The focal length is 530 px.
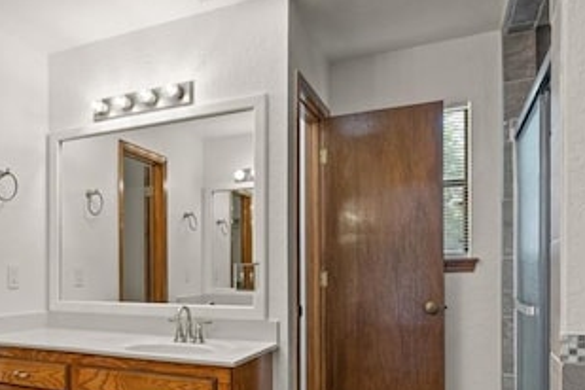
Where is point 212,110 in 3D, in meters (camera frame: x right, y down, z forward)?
(-0.40, -0.40, 2.61)

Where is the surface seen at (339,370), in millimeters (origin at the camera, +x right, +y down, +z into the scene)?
(247, 1009, 3115)

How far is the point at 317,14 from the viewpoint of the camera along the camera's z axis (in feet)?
9.45

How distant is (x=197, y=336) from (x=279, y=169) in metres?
0.86

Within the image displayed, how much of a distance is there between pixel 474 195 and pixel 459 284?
49 centimetres

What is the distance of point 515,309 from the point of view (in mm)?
2883

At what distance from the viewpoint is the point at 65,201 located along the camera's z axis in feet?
9.43

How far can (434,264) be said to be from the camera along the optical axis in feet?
9.96

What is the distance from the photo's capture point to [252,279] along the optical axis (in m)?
2.50

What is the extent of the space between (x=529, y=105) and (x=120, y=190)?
6.26ft

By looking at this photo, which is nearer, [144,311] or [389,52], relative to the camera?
[144,311]

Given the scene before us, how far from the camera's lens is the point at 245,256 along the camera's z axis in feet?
8.35

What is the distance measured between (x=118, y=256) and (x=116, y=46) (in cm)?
115

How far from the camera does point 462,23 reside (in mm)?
3142

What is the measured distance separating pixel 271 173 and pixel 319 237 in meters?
0.84

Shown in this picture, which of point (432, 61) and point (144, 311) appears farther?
point (432, 61)

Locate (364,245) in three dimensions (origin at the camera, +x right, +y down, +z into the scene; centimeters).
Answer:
(37, 29, 315)

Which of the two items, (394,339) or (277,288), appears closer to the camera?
(277,288)

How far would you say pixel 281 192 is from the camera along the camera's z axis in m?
2.51

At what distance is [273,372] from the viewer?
7.84ft

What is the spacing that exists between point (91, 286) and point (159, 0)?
1.51 metres
